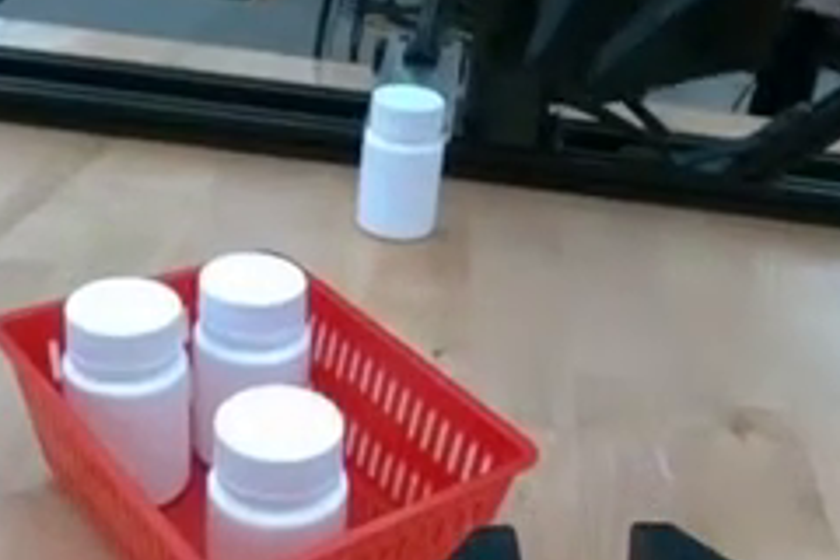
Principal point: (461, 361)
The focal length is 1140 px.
Please provide the camera-relative position of the pill bottle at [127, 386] as an (x, y, z) triple in centimetres, using the convention x right, y down, z forward.
-10.4, 0.8, 35.6

